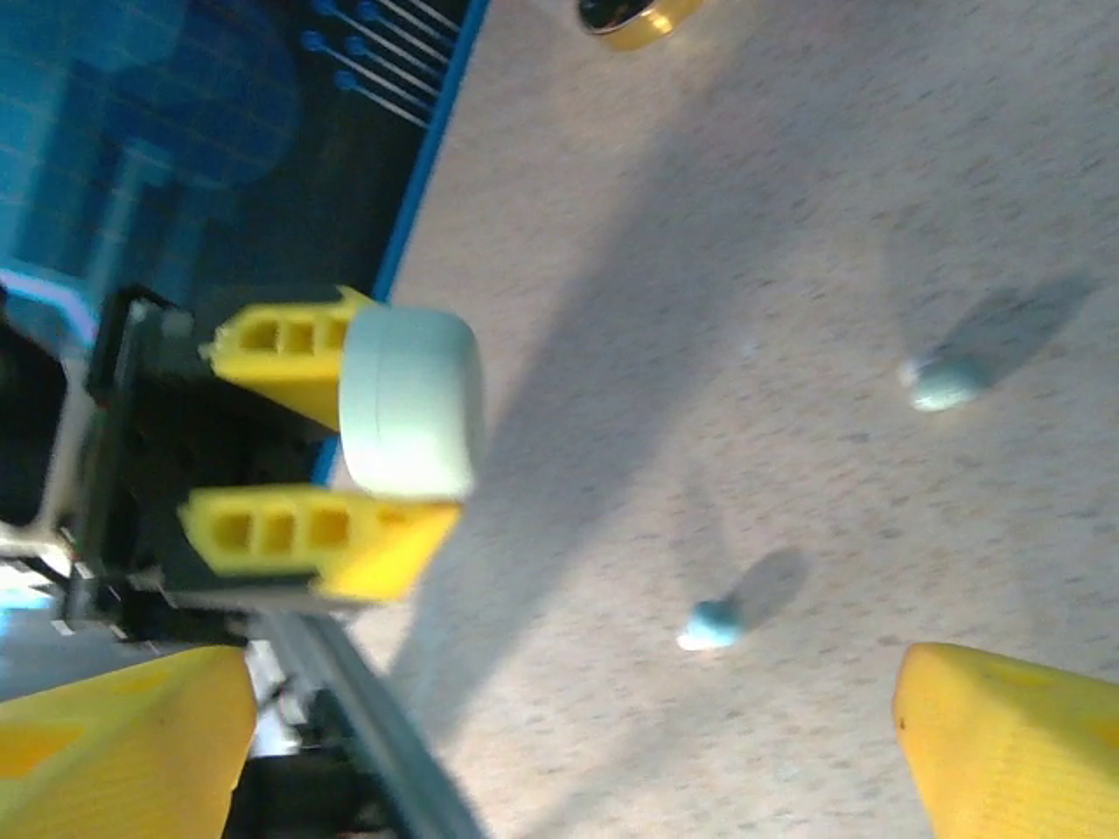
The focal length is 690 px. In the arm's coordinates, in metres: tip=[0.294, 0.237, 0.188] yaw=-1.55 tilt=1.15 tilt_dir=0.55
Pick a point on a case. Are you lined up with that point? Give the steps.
Case: at (411, 402)
Where the gripper would land if lowered straight down: (1031, 713)
Gap right in the picture ≈ -0.043 m
Gap up in the picture ≈ 0.058 m
Picture right, in the arm's axes = (cos(yaw), sin(yaw)) = (cos(-1.55), sin(-1.55)) = (0.021, -1.000)
Picture up, in the arm's axes = (-sin(yaw), cos(yaw)) = (1.000, 0.021)
Move = gap right × picture right + gap up × picture up = -0.043 × (0.021, -1.000) + 0.058 × (1.000, 0.021) = (0.057, 0.044) m
Target = tip + move = (0.294, 0.237) + (0.057, 0.044) = (0.351, 0.281) m
Length of the move = √(0.057² + 0.044²) = 0.072 m
Lined up (within 0.02 m)? 0.072 ≥ 0.02, so no
